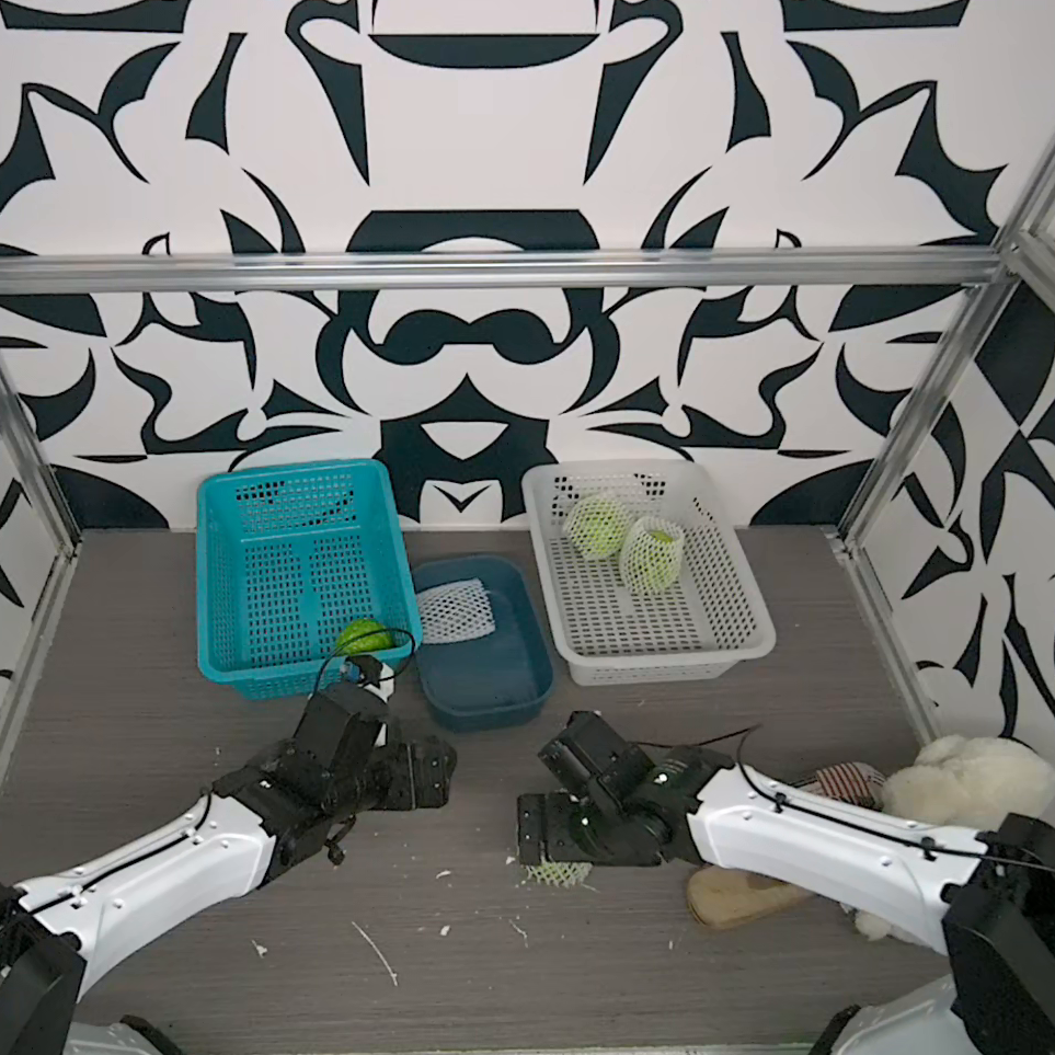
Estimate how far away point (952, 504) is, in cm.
105.5
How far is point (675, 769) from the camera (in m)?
0.64
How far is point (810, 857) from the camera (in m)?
0.53
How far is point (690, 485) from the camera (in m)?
1.18
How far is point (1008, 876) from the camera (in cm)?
49.2
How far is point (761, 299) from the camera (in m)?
1.00
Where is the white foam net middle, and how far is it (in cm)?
(650, 555), 110.2 cm
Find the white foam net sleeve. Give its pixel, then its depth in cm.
(595, 523), 113.7 cm
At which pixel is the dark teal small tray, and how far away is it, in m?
(486, 649), 1.106 m
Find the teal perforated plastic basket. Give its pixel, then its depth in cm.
(290, 555), 119.5 cm
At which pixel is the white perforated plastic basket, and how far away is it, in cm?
(648, 574), 111.6 cm
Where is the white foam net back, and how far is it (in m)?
(459, 609), 1.084 m
